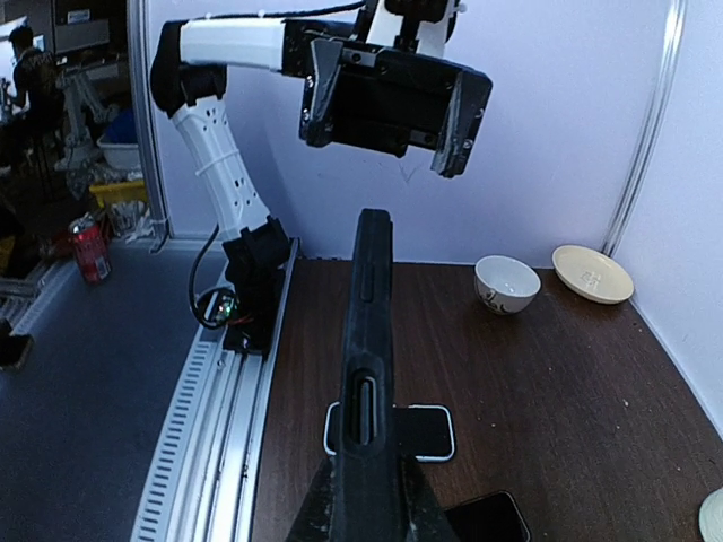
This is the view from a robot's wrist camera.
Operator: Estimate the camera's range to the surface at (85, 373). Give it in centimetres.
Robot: Its depth is about 43.8 cm.
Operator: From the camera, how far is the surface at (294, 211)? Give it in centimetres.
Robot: 72.9 cm.
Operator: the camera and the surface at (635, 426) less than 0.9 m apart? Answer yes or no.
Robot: Yes
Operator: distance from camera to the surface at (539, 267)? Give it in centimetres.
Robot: I'd estimate 83.9 cm.
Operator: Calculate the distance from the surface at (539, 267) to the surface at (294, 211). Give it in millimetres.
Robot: About 566 mm, straight-line.
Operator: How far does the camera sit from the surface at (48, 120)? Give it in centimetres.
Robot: I'd say 224.2 cm.
